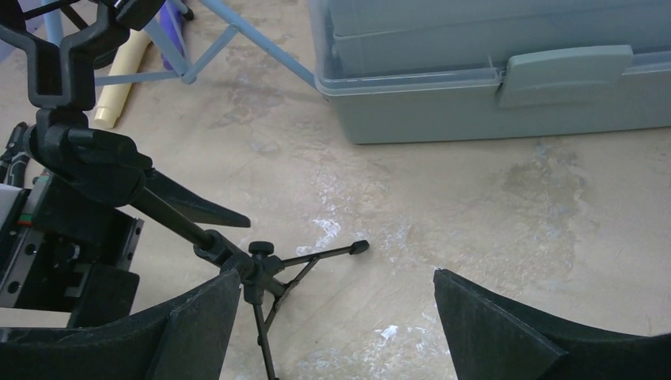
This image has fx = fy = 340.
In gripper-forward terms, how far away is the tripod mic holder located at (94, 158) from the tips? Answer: 0.016m
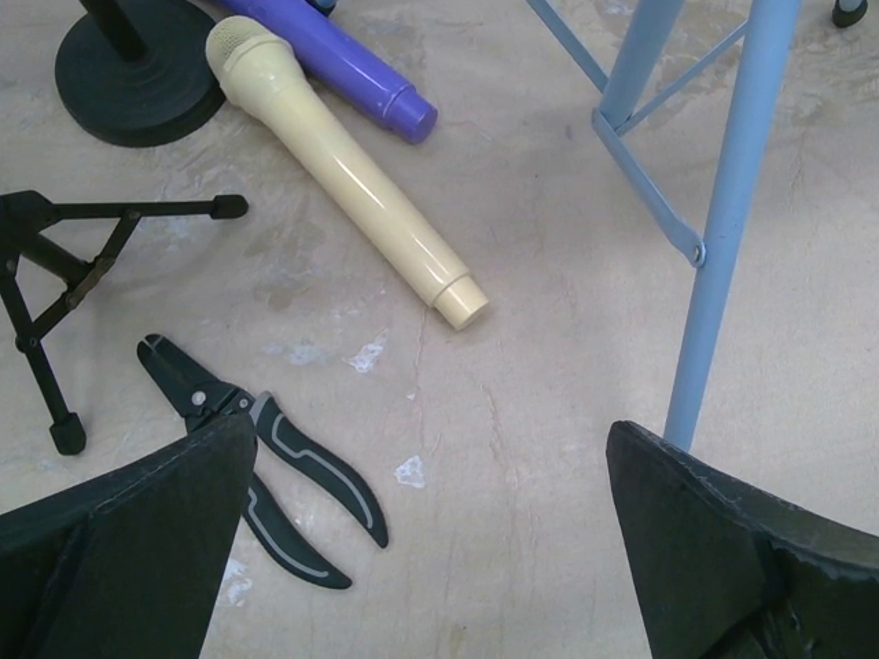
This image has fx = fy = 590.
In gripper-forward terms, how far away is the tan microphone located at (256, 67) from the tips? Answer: 0.262m
